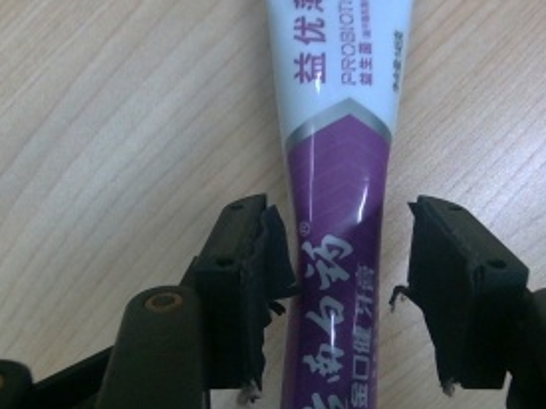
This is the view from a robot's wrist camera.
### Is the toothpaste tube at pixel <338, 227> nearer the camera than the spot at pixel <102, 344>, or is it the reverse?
the toothpaste tube at pixel <338, 227>

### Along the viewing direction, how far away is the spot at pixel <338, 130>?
10.7 cm

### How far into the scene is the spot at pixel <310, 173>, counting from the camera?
10.8 cm

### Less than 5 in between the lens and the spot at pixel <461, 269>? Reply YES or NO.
YES

